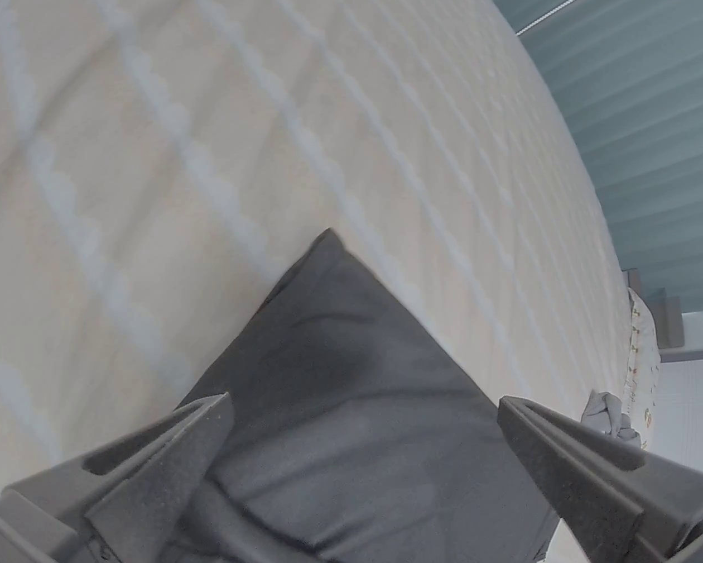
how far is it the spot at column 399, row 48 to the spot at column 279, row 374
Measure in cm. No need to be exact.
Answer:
36
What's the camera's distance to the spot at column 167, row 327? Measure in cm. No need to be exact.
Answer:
14
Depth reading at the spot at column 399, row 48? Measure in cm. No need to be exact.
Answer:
28
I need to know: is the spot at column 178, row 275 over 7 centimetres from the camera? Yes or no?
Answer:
yes
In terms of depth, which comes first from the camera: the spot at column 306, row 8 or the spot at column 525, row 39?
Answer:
spot at column 306, row 8
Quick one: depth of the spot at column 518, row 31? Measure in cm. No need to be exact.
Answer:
85
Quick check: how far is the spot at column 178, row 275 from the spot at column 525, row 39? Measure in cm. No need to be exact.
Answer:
148
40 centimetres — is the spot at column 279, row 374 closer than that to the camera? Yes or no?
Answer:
yes
